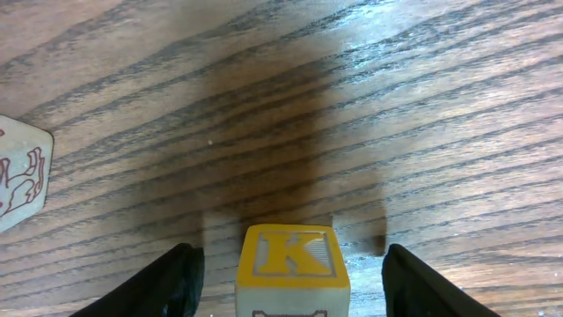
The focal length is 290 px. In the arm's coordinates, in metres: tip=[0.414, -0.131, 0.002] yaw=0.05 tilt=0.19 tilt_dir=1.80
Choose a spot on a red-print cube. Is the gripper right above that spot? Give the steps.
Red-print cube: pixel (18, 179)
Going straight down, the gripper lands at: (279, 260)
Error right in the image ≈ -0.077 m
Error up in the image ≈ 0.029 m
Image right, in the arm's axes = (cos(yaw), sin(yaw)) = (cos(0.05), sin(0.05)) = (0.999, 0.050)
Image up, in the arm's axes = (-sin(yaw), cos(yaw)) = (-0.050, 0.999)
Move = error right × image right + error up × image up = -0.077 × (0.999, 0.050) + 0.029 × (-0.050, 0.999) = (-0.078, 0.025) m
New position = tip + move = (0.414, -0.131) + (-0.078, 0.025) = (0.336, -0.106) m
Distance to move = √((-0.078)² + 0.025²) = 0.082 m
Lined up (within 0.02 m)? 0.082 ≥ 0.02, so no
